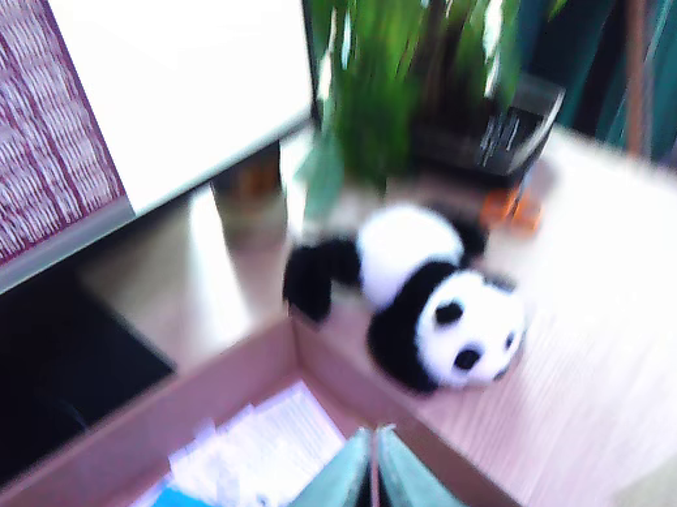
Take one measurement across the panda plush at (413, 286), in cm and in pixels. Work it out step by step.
Physical size ~ 15.1 cm
Opposite edges: (343, 237), (513, 355)
Size in the image = sqrt((513 - 343)**2 + (355 - 237)**2) = 207 px
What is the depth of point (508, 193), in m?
0.553
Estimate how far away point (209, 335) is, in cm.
45.5
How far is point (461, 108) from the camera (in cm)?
55.6
